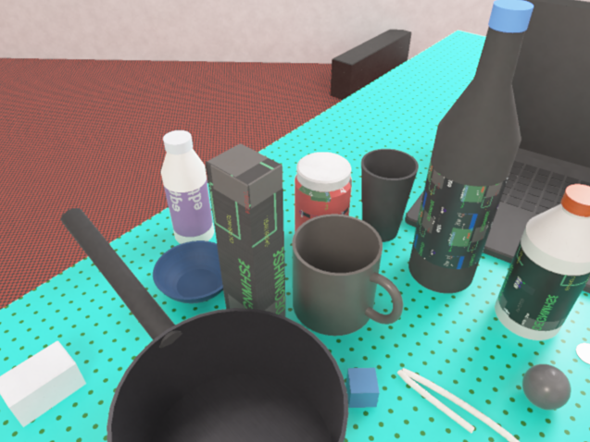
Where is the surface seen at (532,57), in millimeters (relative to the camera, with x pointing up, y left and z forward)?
(234, -339, 699)

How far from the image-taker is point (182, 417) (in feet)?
1.43

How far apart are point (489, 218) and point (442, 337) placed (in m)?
0.13

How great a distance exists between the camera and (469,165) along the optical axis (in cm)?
44.4

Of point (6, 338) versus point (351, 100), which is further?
point (351, 100)

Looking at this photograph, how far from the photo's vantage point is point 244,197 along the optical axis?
0.37 m

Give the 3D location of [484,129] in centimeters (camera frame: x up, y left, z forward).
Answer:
(8.0, -16.6, 42.7)

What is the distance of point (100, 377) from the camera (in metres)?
0.47

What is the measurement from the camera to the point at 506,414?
17.41 inches

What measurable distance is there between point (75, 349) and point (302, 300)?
0.773 feet

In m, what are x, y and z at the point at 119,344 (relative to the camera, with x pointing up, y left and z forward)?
(-0.127, 0.179, 0.501)

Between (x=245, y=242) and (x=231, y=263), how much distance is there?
4.6 cm

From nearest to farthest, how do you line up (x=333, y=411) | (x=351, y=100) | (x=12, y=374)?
(x=333, y=411)
(x=12, y=374)
(x=351, y=100)

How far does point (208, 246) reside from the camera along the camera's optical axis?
0.57 metres

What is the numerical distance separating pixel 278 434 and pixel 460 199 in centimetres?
27.3

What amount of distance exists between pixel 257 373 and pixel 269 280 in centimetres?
9.6

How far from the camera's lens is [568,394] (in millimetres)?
425

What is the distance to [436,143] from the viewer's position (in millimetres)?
466

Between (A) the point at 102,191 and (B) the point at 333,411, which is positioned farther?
(A) the point at 102,191

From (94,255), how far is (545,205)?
0.56m

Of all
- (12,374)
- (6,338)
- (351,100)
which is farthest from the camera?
(351,100)

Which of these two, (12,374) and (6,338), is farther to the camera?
(6,338)

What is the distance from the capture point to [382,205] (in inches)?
22.56
